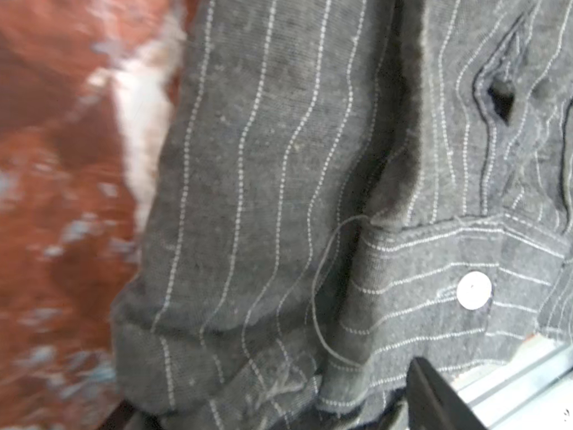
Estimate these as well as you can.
- Because of the pinstripe cloth near (463, 6), which side of the frame is the risky lane, left or right?
- Right
- To move the white button near (474, 284) closer to the middle of the picture, which way would it have to go, right or left?
- Left
